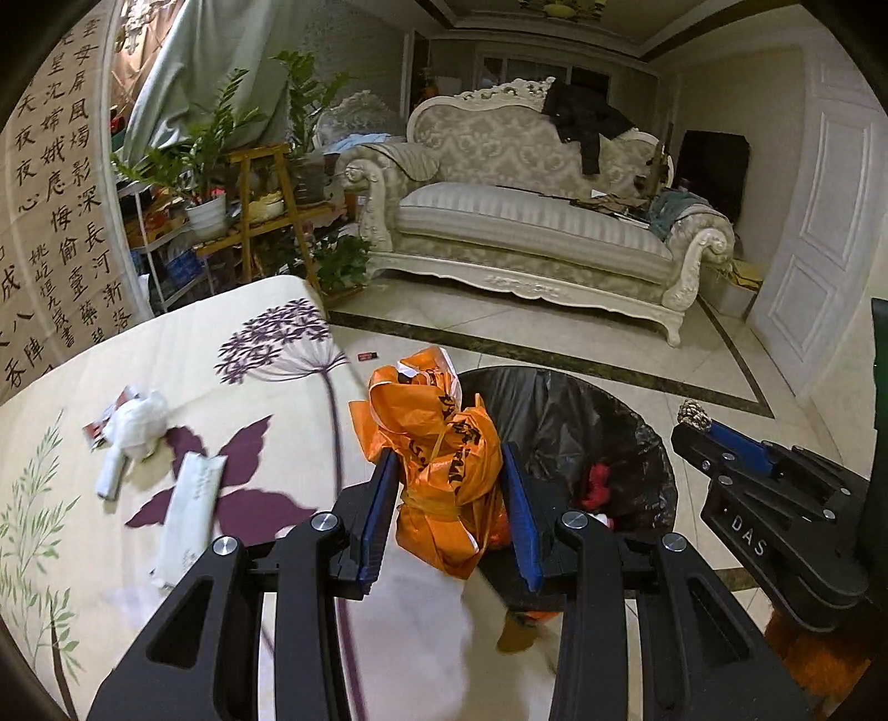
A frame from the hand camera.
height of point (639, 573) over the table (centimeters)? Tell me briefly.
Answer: It's 9.5 centimetres up.
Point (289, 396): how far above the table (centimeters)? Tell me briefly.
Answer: It's 0.0 centimetres up.
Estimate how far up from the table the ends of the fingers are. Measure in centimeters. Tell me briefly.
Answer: The drop is 5.4 centimetres.
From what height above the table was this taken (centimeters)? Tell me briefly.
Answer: It's 16.7 centimetres up.
